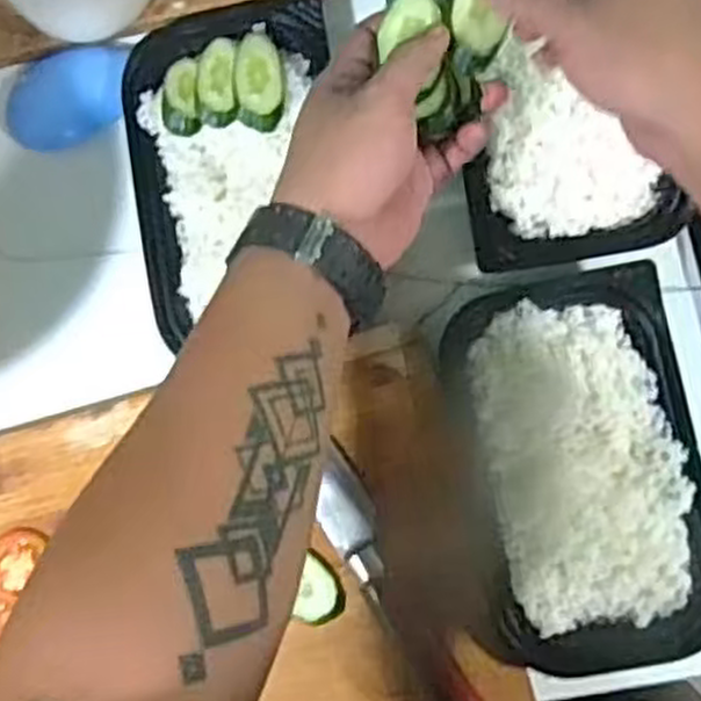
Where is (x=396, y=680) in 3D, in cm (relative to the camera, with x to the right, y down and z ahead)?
(2.5, 19.1, 54.1)

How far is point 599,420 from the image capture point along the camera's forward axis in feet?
1.784

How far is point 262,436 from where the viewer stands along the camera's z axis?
0.358m

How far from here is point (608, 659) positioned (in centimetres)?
54.5

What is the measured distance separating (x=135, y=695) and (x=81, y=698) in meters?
0.017

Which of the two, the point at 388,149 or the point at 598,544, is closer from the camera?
the point at 388,149

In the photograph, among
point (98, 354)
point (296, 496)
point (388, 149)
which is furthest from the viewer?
point (98, 354)

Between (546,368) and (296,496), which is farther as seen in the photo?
(546,368)

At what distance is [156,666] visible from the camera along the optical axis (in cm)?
30.4

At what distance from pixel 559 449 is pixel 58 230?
1.152 feet

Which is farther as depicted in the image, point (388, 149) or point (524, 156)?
point (524, 156)

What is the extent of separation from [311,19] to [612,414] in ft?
0.981

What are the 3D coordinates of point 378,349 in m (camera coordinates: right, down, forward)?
(0.017, -0.001, 0.561)

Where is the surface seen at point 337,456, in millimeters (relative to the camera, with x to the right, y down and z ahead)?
(-9, 64, 556)

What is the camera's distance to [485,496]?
21.62 inches

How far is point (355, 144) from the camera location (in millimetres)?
422

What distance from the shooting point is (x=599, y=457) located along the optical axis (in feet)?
1.787

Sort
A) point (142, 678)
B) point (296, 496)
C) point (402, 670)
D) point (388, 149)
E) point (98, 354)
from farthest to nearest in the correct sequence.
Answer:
point (98, 354)
point (402, 670)
point (388, 149)
point (296, 496)
point (142, 678)

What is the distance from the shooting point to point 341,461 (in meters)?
0.555

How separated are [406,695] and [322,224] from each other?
11.53 inches

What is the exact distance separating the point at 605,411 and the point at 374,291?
0.617ft

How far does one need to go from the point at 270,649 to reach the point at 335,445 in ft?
0.698

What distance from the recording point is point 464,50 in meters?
0.456
